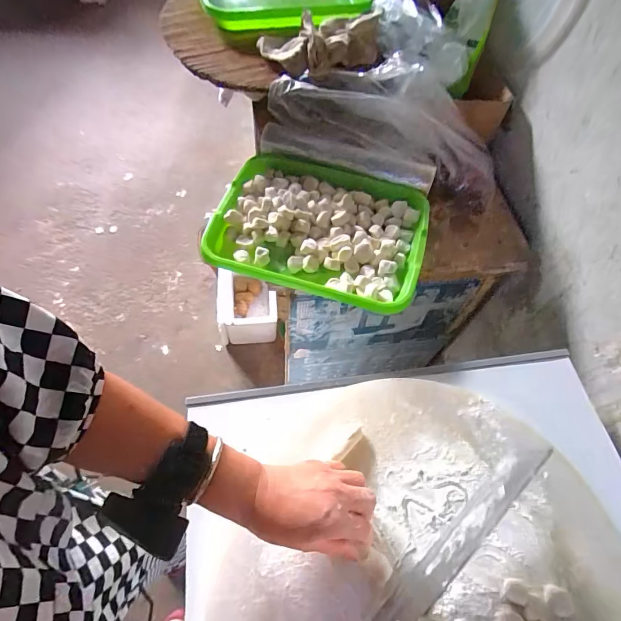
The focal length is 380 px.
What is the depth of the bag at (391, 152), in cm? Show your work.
Edges: (268, 97), (492, 161)
Actual size ~ 37.2 cm
Size in pixels = sqrt((492 - 268)**2 + (161 - 97)**2) = 233 px
Depth = focal length * actual size / size in pixels = 380 * 37.2 / 233 = 60.7 cm
